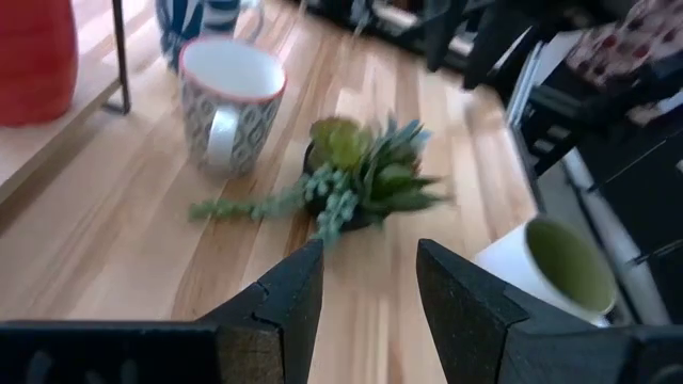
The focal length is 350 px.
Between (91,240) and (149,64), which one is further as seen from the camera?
(149,64)

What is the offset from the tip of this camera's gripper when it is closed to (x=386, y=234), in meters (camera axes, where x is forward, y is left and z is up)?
(0.256, -0.035, -0.022)

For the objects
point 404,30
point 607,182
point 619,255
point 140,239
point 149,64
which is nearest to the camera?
point 140,239

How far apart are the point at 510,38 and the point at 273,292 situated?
0.237 m

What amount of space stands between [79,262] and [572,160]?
3.000 metres

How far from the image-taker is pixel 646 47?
2.057 m

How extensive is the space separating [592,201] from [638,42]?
1.012 metres

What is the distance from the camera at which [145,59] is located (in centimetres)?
39.9

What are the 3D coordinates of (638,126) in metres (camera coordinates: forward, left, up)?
(2.161, -1.865, 0.436)

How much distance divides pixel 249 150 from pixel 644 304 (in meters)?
2.428

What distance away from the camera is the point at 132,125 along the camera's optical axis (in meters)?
0.336

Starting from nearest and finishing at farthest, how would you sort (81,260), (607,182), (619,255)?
1. (81,260)
2. (619,255)
3. (607,182)

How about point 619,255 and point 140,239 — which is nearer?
point 140,239

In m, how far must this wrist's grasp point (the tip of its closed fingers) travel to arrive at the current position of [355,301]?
0.210

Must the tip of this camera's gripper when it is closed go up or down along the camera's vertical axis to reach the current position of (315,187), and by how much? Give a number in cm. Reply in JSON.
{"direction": "up", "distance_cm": 2.6}

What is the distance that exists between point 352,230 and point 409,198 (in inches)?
3.93

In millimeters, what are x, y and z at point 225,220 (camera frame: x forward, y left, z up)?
(309, 106, -22)

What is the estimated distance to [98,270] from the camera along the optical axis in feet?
0.814

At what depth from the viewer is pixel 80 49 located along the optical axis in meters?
0.372

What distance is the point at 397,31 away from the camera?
2.132ft

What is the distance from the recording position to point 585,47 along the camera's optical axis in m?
2.433

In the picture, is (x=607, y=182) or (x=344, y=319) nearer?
(x=344, y=319)

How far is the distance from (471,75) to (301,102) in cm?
26.0

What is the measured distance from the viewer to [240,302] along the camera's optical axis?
0.215ft

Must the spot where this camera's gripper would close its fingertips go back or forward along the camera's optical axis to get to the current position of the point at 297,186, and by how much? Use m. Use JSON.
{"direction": "forward", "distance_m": 0.196}

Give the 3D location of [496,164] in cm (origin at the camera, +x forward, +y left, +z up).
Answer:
(52.9, -23.5, 4.7)

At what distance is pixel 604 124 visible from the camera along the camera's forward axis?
2.393ft
